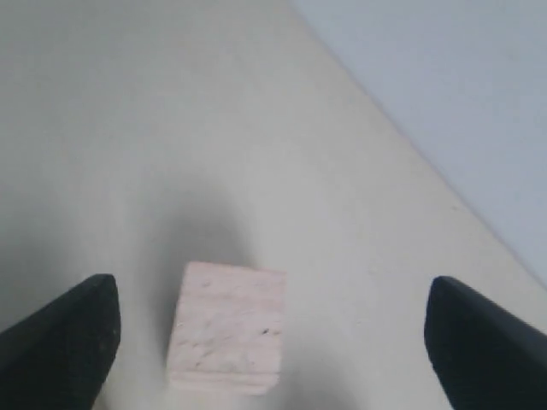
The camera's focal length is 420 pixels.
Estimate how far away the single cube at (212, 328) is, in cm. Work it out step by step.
Physical size ~ 5.9 cm
Edges: (174, 324), (281, 336)
Apparent size = sqrt((281 - 174)**2 + (336 - 324)**2) = 108 px
Depth = focal length * physical size / apparent size = 420 * 5.9 / 108 = 22.9 cm
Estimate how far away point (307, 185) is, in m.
0.369
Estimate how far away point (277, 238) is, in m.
0.337
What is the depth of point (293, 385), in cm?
28.2
